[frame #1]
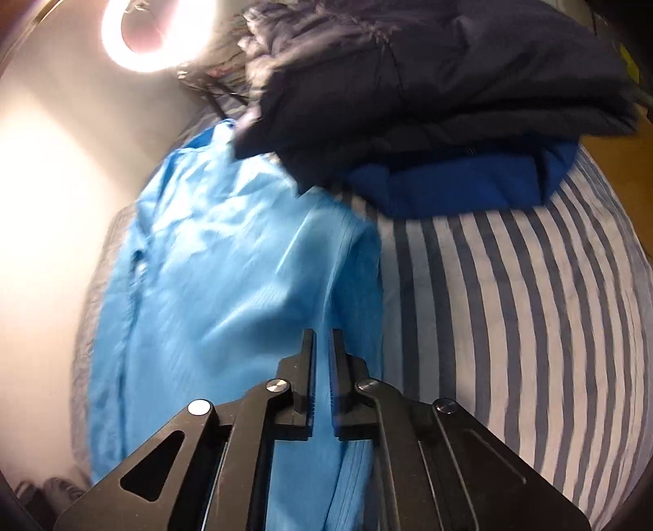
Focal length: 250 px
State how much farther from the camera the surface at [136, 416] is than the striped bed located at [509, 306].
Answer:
It's 69 mm farther away.
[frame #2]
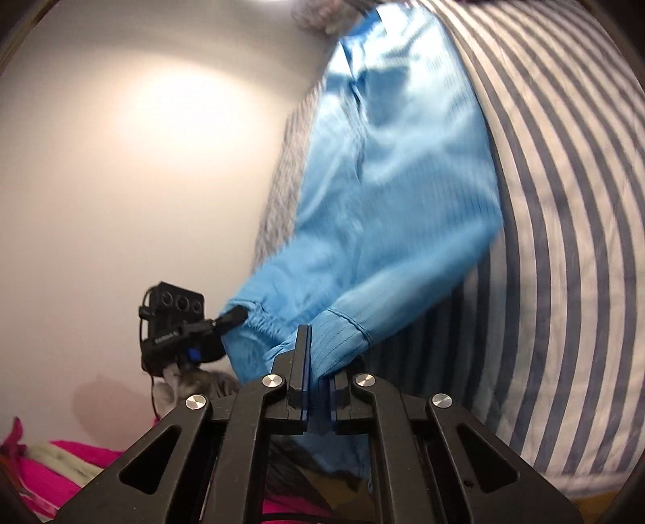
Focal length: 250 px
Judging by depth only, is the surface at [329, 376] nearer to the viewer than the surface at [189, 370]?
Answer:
yes
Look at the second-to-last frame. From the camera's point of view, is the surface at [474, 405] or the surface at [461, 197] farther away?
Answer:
The surface at [461, 197] is farther.
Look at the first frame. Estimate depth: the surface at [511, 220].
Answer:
Close to 142 mm.
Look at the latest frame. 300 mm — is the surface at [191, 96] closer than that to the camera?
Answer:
no
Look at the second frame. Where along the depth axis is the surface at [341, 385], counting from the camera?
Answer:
That's 81 mm.
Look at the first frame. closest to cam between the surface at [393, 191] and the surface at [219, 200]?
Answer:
Going with the surface at [393, 191].
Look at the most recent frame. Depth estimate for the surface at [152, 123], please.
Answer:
Somewhere near 492 mm.
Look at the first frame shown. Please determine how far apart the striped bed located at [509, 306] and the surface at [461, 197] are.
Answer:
Looks like 78 mm.
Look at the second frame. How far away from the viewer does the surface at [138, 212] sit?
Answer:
480 mm, roughly.
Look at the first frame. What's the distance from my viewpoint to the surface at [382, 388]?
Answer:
76 mm.
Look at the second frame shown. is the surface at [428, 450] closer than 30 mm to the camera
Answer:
no
